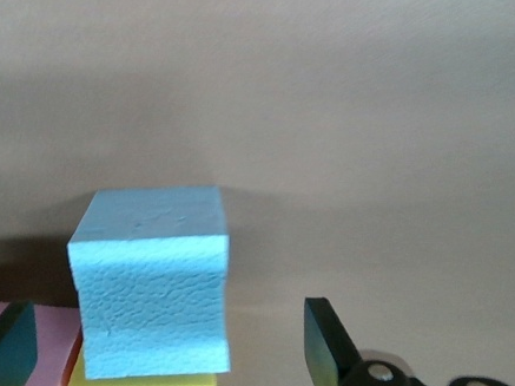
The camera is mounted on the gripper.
width of the small blue foam cube at pixel (152,295) ... 5.5 cm
range to the small blue foam cube at pixel (152,295) ... 16.8 cm
the small blue foam cube at pixel (152,295) measured length ... 8.0 cm
